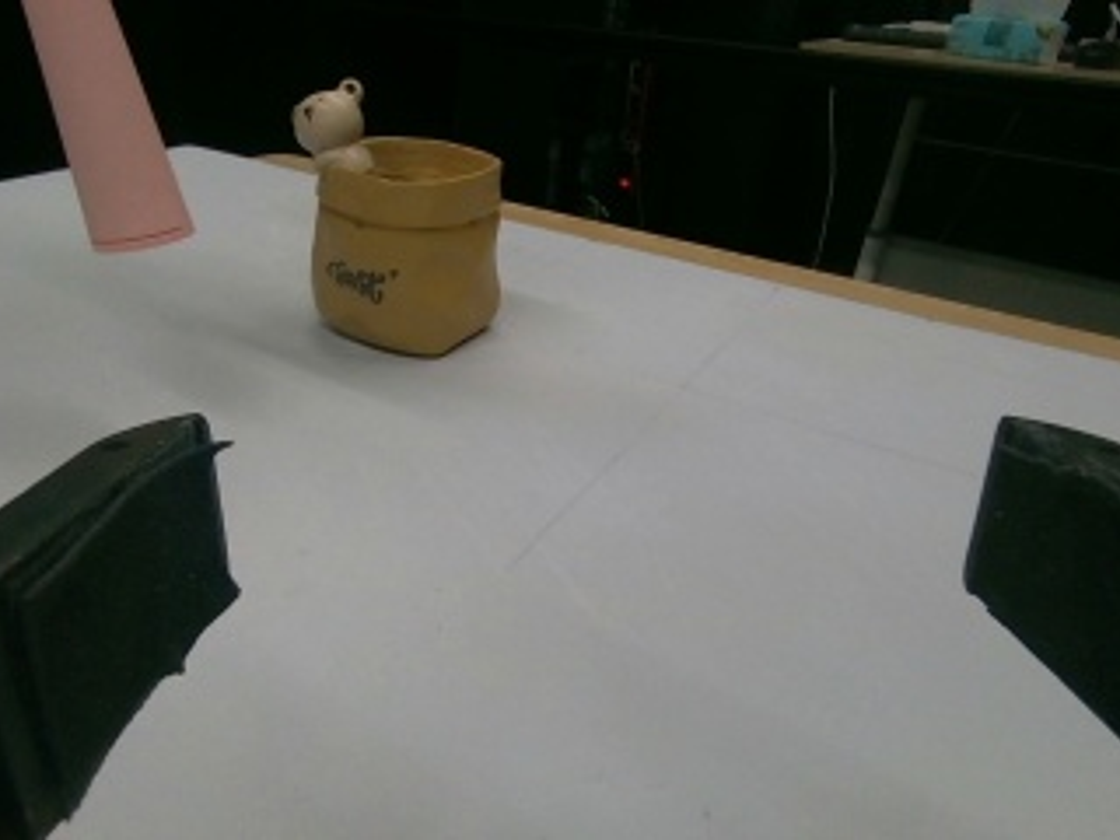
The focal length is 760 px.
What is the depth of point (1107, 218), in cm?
136.7
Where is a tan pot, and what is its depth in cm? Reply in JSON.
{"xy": [404, 285], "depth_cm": 31.1}
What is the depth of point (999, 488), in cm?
8.1
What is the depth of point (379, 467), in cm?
26.1
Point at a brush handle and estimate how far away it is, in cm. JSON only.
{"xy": [131, 201], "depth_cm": 23.6}
